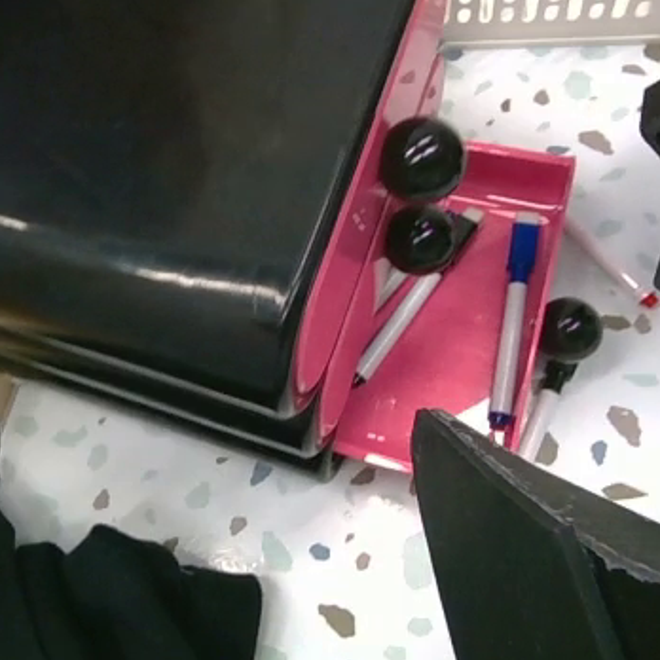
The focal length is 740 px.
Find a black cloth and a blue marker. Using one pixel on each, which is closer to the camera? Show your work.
Black cloth: pixel (107, 645), depth ~ 29.8 cm
Blue marker: pixel (528, 224), depth ~ 36.7 cm
Compare the depths: 29.8 < 36.7
Closer to the camera: black cloth
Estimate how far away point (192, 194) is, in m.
0.230
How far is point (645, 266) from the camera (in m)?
0.377
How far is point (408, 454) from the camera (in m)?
0.351
